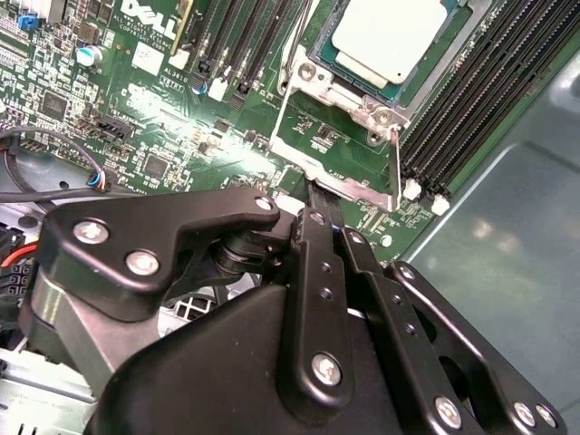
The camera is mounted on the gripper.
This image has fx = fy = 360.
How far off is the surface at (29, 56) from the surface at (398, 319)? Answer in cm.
About 20.6 centimetres.
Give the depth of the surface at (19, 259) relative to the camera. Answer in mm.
About 167 millimetres.
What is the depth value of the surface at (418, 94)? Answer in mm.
About 185 millimetres.
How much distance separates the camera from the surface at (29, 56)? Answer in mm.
About 175 millimetres.
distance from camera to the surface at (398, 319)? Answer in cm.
About 8.8 centimetres.
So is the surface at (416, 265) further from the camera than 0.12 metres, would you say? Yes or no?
Yes.
